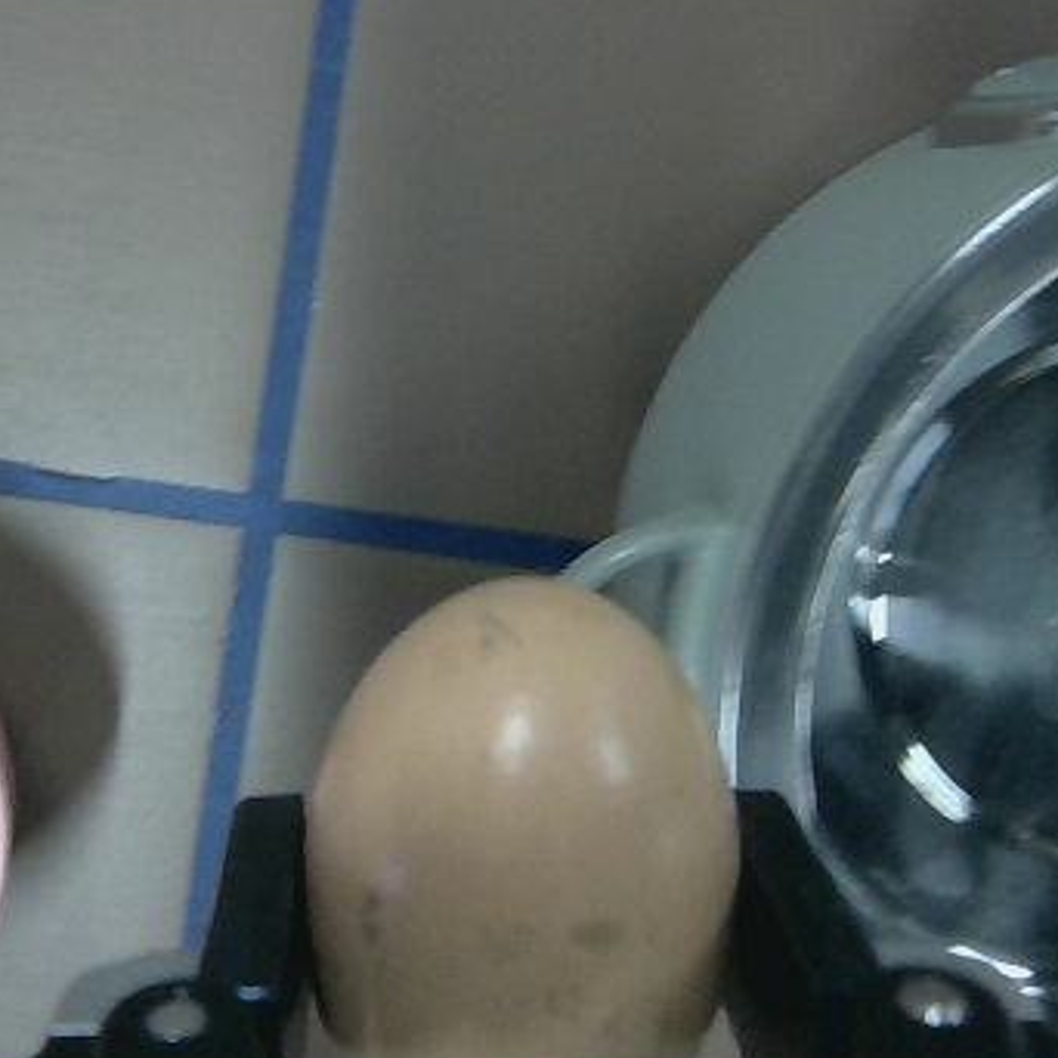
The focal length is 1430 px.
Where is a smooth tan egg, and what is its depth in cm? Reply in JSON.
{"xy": [518, 821], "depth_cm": 12.4}
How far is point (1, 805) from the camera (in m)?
0.340
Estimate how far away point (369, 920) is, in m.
0.127
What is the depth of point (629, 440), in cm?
38.8
